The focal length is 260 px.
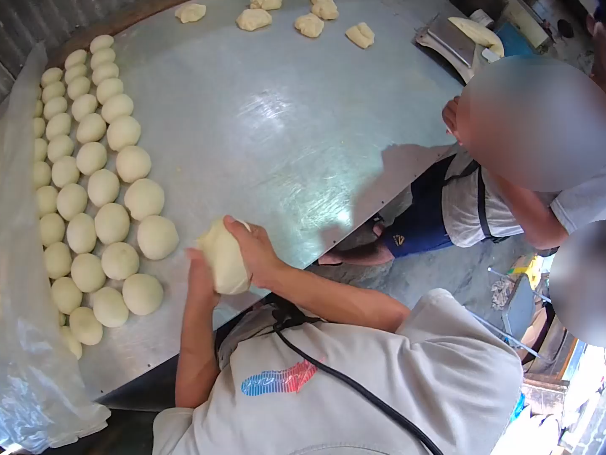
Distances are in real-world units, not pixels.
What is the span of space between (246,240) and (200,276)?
84mm

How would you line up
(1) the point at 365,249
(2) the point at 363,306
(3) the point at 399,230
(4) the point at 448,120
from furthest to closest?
(1) the point at 365,249
(3) the point at 399,230
(4) the point at 448,120
(2) the point at 363,306

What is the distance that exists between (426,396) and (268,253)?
0.930ft

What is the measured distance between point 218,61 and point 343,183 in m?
0.477

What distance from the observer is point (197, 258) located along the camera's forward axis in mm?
341

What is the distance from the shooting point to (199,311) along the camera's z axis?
34.9 cm

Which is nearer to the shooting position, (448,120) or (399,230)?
(448,120)

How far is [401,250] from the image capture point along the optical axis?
33.33 inches

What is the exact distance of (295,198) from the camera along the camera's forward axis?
1.834 feet

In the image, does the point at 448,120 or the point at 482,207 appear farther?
the point at 482,207

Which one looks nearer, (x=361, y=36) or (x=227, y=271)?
(x=227, y=271)

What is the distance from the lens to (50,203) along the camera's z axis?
383 mm

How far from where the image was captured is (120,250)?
16.30 inches

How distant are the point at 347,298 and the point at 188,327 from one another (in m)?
0.243

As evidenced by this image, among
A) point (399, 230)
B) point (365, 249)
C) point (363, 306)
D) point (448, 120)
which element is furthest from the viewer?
point (365, 249)

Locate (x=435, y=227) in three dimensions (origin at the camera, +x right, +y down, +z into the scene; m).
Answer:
(0.398, 0.001, 0.706)

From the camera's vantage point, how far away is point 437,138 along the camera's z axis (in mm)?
697

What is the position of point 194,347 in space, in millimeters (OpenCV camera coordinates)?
(-162, 186, 342)

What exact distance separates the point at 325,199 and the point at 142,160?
1.359ft

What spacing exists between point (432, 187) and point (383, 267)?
31.14 inches

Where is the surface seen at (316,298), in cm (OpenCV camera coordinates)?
(2.1, 10.4, 37.0)

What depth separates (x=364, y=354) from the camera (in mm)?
224

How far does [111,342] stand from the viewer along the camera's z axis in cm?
40.4
